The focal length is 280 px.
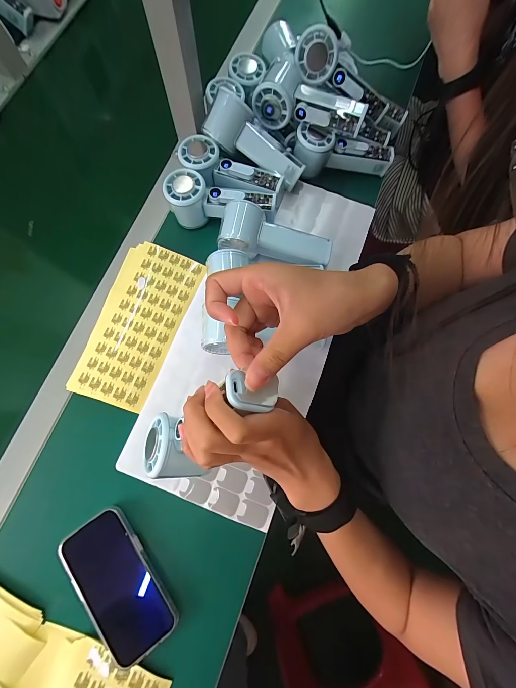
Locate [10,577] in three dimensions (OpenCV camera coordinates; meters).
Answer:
(-0.279, 0.264, 0.320)

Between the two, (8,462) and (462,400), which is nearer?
(462,400)

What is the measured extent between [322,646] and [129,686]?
0.680 metres

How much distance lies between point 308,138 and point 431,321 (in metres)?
0.322

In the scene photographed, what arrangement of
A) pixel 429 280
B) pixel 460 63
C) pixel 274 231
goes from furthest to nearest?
pixel 460 63 → pixel 274 231 → pixel 429 280

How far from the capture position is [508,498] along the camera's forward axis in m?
0.188

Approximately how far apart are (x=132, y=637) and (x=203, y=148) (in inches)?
23.62

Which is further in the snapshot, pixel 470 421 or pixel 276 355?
pixel 470 421

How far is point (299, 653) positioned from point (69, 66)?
4.733 ft

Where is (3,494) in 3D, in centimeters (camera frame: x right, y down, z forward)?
(-30.2, 17.9, 33.7)

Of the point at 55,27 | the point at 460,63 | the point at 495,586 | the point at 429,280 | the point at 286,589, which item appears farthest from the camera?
the point at 286,589

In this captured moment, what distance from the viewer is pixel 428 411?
256 millimetres

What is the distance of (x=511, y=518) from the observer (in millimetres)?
185

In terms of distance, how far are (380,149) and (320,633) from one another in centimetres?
113.0

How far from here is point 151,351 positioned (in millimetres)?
382

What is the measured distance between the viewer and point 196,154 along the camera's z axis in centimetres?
39.6

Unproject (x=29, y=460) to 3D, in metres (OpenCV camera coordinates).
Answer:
(-0.280, 0.143, 0.348)

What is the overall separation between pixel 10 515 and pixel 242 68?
0.681 m

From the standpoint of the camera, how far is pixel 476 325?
0.232 metres

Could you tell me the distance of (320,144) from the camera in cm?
41.0

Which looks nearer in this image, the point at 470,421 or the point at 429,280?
the point at 470,421

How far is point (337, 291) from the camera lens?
195 mm

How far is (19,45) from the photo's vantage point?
0.505m
